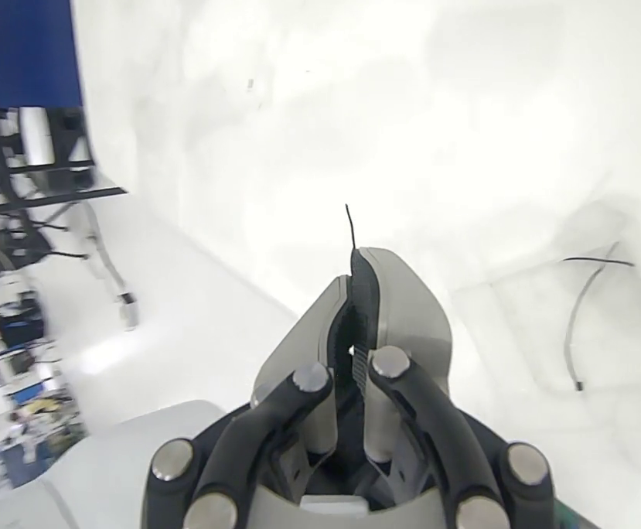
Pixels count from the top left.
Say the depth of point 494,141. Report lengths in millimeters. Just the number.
207

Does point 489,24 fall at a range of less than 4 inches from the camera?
no

